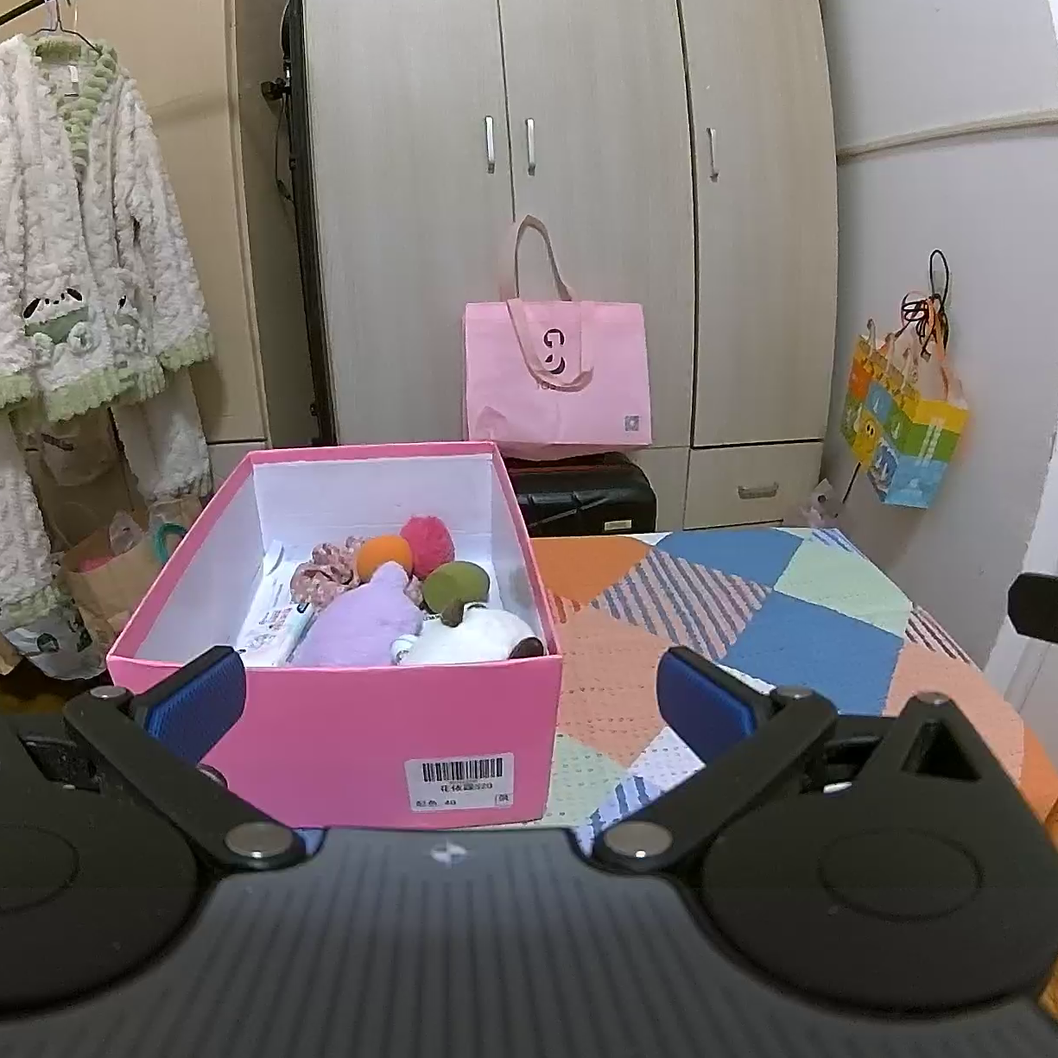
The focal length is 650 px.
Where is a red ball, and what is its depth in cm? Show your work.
Location: (425, 532)
Opposite edges: (419, 516), (436, 568)
Span in pixels = sqrt((436 - 419)^2 + (568 - 516)^2) = 55 px
Actual span ≈ 4.3 cm
Distance = focal length * actual span / span in pixels = 650 * 4.3 / 55 = 50.8 cm
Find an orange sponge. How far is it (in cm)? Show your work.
Location: (386, 548)
Opposite edges: (355, 560), (411, 553)
Span in pixels = sqrt((411 - 355)^2 + (560 - 553)^2) = 56 px
Actual span ≈ 4.1 cm
Distance = focal length * actual span / span in pixels = 650 * 4.1 / 56 = 47.6 cm
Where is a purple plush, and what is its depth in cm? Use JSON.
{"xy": [357, 630], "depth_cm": 36.9}
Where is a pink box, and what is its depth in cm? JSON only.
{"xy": [329, 746], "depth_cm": 26.8}
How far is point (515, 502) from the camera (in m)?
0.41
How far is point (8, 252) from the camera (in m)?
0.70
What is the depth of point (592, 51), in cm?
93.2
